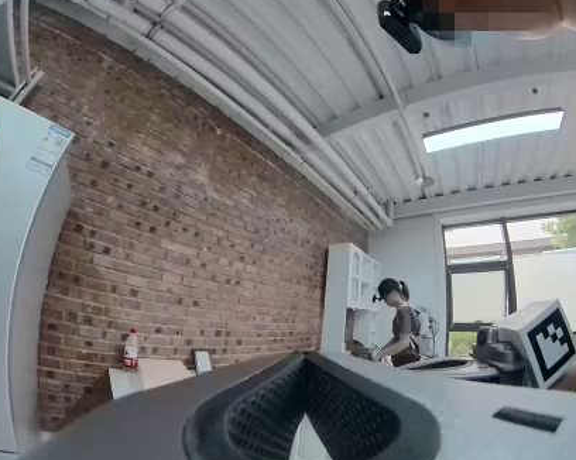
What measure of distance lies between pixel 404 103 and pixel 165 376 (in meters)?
2.355

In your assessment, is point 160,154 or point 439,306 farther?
point 439,306

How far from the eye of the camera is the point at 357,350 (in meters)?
2.030

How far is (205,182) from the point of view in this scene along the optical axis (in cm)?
140.1

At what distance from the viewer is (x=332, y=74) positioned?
1.532 meters

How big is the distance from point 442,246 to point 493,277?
87.8 cm

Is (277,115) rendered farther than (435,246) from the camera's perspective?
No

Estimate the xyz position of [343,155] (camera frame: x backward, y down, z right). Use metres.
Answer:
(-2.345, -0.855, 0.629)

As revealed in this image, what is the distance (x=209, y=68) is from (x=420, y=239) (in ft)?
10.384

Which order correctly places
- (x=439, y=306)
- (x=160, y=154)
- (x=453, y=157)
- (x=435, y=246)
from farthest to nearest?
(x=435, y=246), (x=439, y=306), (x=453, y=157), (x=160, y=154)

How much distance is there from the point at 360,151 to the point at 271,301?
6.147ft

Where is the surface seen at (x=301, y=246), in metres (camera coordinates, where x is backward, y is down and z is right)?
(-2.057, 0.157, 0.130)

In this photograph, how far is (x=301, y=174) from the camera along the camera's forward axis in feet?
7.388

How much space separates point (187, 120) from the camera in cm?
134.5

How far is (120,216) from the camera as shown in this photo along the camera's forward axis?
0.979m

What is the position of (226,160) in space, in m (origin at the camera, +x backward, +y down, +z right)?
(-1.558, -0.530, -0.461)

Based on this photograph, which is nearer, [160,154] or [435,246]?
[160,154]

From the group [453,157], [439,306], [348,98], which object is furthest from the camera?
[439,306]

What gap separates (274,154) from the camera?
197.1cm

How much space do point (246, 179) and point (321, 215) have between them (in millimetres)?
1053

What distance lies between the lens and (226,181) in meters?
1.535

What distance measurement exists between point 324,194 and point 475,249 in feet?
7.768

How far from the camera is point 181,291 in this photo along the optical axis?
1161 millimetres
